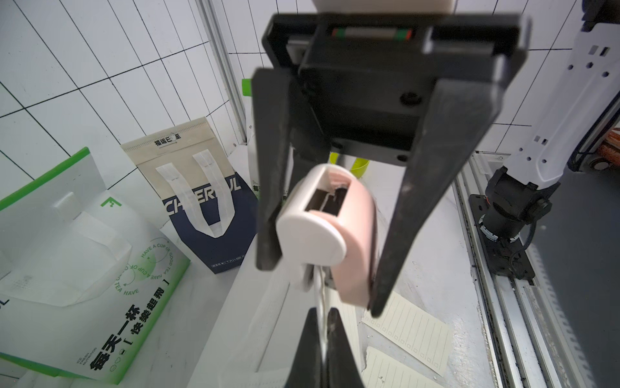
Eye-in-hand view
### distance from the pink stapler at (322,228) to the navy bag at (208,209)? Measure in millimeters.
346

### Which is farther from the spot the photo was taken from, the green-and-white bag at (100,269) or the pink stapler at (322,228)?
green-and-white bag

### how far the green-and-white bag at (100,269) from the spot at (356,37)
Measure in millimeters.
434

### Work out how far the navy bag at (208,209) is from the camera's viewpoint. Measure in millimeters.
363

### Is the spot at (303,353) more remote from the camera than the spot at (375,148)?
No.

